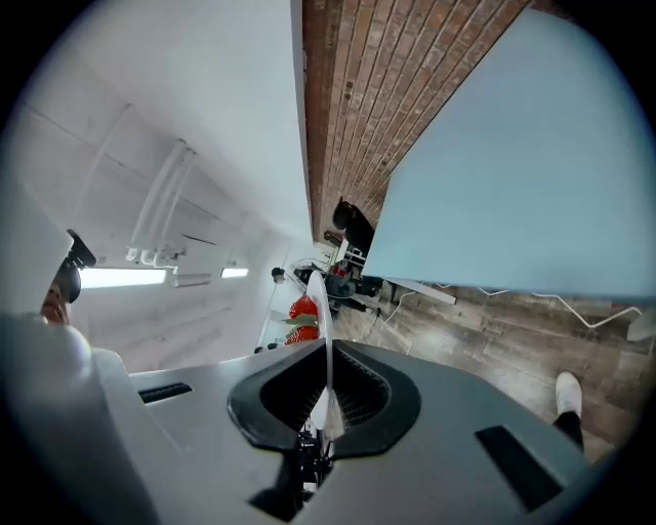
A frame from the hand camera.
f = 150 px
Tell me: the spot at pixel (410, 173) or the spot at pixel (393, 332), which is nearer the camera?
the spot at pixel (410, 173)

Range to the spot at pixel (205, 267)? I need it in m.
2.25 m

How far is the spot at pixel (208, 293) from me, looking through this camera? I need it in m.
3.32 m

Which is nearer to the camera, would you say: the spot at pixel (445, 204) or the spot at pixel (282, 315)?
the spot at pixel (445, 204)

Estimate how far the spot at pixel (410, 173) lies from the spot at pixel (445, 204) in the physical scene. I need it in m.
0.42 m

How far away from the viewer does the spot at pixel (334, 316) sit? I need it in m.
4.46 m

